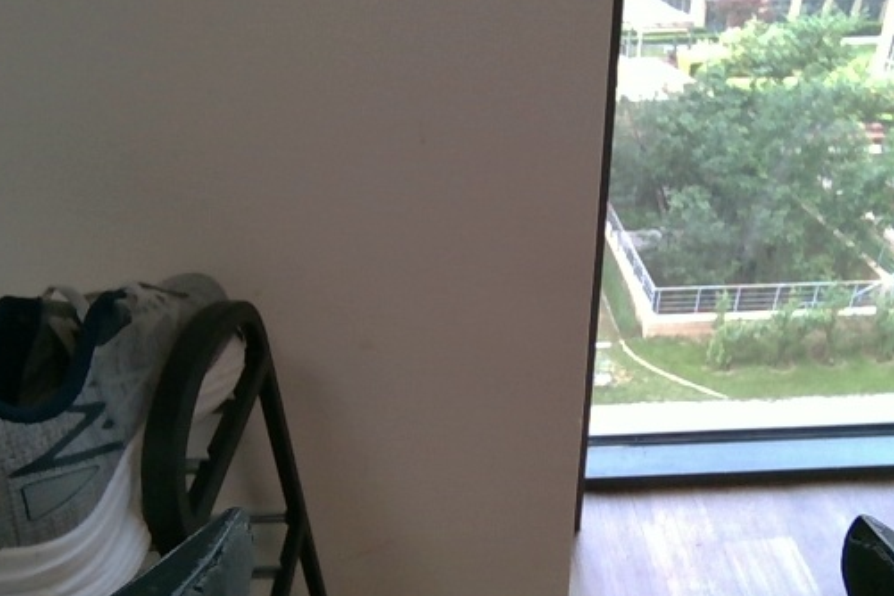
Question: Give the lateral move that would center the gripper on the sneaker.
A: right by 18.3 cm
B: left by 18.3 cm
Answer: B

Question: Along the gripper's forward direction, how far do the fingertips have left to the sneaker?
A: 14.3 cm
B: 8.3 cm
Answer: A

